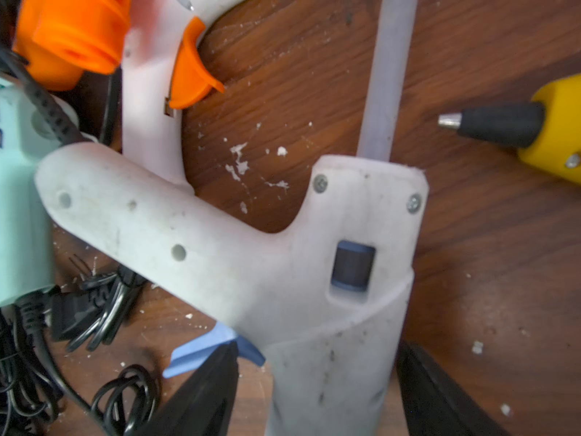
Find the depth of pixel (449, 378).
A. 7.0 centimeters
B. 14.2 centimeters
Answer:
A
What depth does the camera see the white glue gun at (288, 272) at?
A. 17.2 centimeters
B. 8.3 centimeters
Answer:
B
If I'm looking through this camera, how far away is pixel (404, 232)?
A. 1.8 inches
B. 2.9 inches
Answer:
B
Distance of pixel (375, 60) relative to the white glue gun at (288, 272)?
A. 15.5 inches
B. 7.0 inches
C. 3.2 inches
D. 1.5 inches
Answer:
C
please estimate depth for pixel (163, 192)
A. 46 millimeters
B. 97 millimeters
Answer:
B
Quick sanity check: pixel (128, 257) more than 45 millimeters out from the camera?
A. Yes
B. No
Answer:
A
